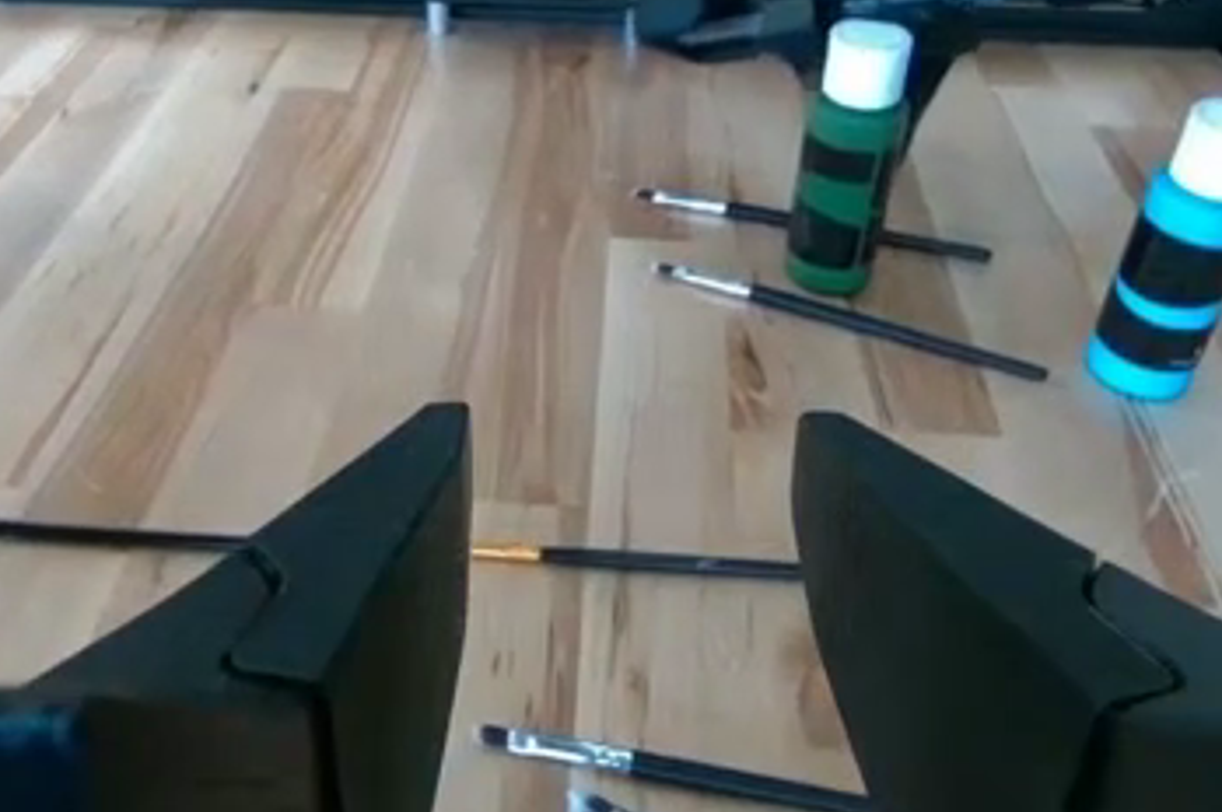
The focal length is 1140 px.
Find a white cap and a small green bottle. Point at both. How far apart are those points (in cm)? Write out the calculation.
White cap: at (866, 47), depth ≈ 37.4 cm
Small green bottle: at (859, 117), depth ≈ 38.3 cm
Difference across the image ≈ 2.2 cm
Depth difference = 38.3 - 37.4 = 0.9 cm
Total distance = √(difference across the image² + depth difference²) = √(2.2² + 0.9²) = 2.4 cm
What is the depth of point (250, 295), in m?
0.426
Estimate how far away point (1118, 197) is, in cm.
48.0
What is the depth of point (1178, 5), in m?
0.588
